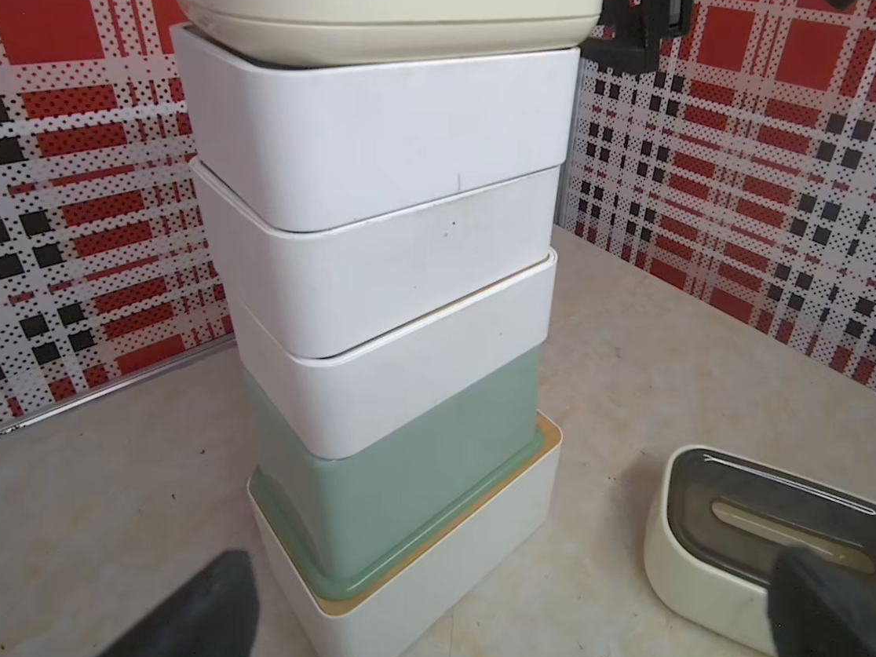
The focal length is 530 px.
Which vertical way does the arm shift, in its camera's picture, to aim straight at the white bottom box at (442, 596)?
Down.
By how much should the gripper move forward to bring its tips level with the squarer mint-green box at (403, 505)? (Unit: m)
0.169 m.
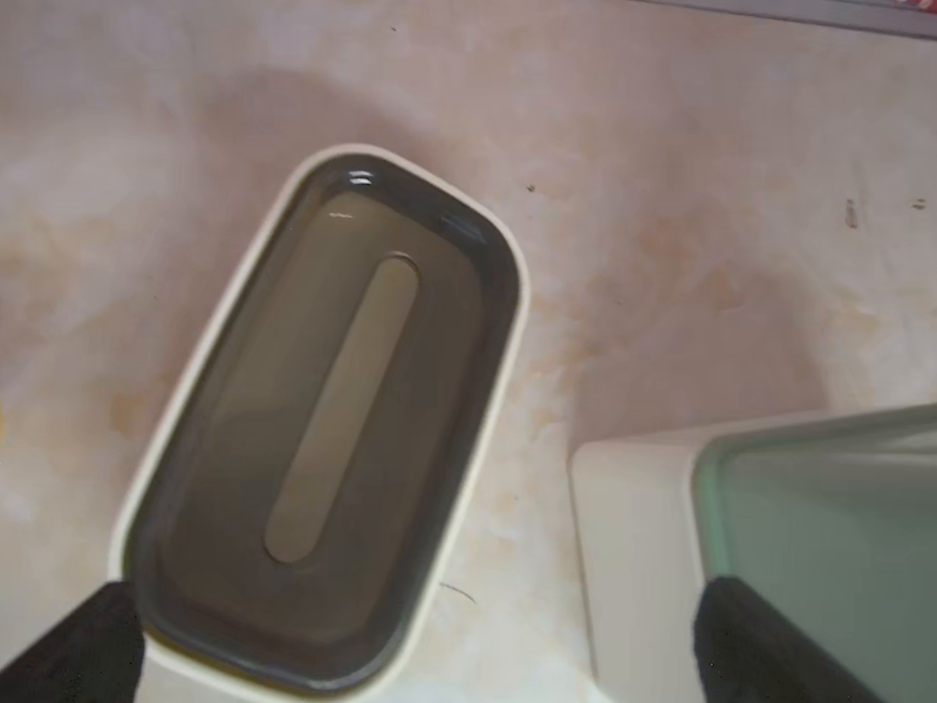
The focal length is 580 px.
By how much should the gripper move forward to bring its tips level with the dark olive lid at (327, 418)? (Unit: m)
0.119 m.
